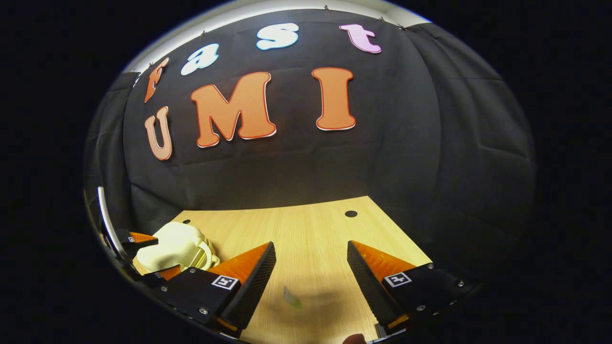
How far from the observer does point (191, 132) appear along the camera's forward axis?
1.698 ft

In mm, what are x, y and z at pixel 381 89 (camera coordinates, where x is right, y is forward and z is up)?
(327, 518, 437)

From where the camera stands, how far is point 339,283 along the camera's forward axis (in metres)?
0.294

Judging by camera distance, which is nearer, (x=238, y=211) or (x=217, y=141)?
(x=217, y=141)

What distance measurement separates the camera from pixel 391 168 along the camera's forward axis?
2.261ft

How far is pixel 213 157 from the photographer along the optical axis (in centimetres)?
58.8

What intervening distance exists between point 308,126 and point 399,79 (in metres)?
0.539

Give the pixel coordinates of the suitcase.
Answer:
(174,243)

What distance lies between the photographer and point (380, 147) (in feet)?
2.097

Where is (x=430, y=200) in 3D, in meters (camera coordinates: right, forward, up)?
(0.616, 0.584, -0.135)

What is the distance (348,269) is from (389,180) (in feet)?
1.839

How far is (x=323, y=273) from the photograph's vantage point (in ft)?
1.104

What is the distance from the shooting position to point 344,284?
287 millimetres

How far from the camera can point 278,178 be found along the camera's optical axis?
2.179ft

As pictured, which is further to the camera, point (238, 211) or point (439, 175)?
point (238, 211)

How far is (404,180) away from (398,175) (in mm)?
52

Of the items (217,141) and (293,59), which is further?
(217,141)

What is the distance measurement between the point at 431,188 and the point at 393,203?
0.861 feet
